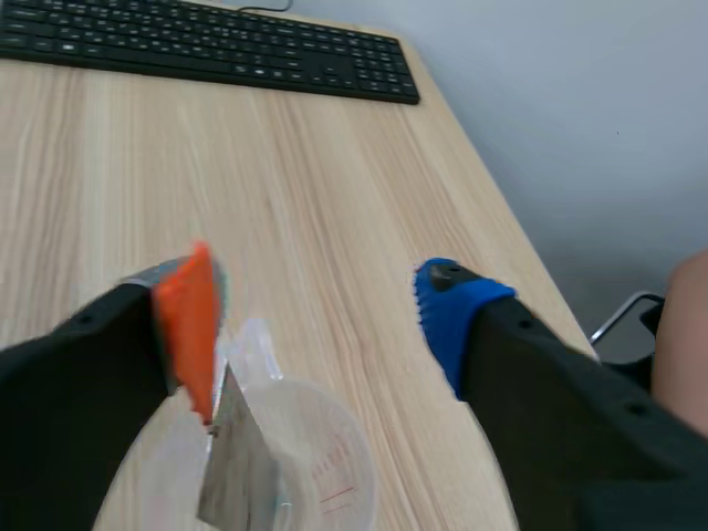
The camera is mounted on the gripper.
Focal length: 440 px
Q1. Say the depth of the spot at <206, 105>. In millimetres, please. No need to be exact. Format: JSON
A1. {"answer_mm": 410}

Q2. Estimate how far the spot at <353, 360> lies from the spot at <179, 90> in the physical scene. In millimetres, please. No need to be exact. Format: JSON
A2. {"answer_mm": 306}

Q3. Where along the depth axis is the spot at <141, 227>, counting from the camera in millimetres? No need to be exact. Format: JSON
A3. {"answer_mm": 317}

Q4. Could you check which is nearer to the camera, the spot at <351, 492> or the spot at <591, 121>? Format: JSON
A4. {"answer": "spot at <351, 492>"}

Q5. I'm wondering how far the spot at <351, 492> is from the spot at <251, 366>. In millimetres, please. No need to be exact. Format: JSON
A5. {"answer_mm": 72}

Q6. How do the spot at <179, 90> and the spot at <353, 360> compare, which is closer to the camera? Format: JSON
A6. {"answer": "spot at <353, 360>"}

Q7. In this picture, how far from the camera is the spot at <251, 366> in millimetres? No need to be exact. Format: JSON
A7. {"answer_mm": 205}

